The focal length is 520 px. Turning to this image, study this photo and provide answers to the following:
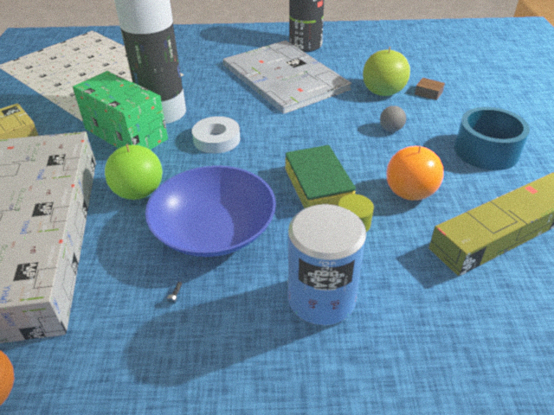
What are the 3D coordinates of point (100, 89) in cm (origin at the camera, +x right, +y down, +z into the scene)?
(-25.9, -17.4, 75.9)

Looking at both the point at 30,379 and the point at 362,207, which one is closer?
the point at 30,379

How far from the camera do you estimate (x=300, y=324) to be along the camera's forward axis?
1.779 ft

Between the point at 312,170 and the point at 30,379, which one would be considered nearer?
the point at 30,379

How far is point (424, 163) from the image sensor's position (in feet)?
2.11

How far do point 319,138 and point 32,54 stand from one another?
62.1 cm

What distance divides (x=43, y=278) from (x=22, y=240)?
0.222 ft

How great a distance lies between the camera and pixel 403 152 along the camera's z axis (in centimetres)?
66.0

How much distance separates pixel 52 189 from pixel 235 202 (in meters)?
0.22

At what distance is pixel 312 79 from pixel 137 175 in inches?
15.52

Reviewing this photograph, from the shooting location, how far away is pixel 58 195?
24.15 inches

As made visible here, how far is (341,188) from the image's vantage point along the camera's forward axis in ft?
2.16

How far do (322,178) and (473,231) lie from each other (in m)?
0.20

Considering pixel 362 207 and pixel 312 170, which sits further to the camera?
pixel 312 170

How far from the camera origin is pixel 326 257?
468mm

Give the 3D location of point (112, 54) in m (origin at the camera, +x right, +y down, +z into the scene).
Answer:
(-0.321, -0.299, 1.012)

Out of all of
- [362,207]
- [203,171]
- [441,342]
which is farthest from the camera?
[203,171]

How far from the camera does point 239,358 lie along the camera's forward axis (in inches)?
20.21

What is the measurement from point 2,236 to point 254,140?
1.230 feet

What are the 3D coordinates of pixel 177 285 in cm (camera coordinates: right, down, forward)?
(-11.0, 8.7, 57.2)

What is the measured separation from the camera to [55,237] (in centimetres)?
56.2

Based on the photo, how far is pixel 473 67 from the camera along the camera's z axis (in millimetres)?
957

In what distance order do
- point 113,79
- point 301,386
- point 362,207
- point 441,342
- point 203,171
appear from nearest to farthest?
point 301,386 → point 441,342 → point 362,207 → point 203,171 → point 113,79
